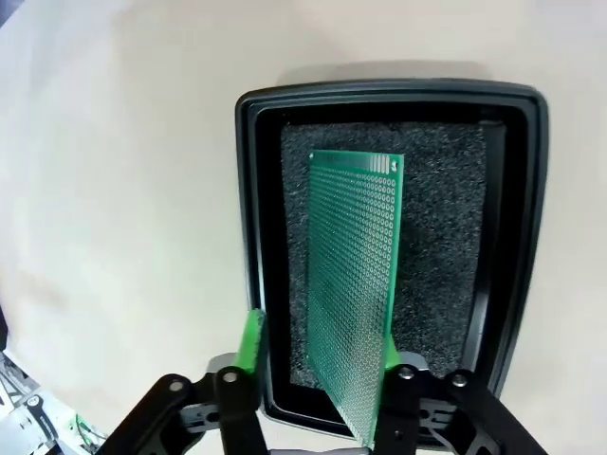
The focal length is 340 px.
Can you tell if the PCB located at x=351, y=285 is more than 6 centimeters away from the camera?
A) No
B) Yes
B
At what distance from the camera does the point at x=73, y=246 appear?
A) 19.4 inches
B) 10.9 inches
B
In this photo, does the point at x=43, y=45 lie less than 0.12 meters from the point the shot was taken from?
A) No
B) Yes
A
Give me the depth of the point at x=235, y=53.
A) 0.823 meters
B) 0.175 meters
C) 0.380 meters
B
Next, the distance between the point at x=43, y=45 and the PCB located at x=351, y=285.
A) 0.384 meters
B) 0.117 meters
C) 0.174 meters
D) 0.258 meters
A
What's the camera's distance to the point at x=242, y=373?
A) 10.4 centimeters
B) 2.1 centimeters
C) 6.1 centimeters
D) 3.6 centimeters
A
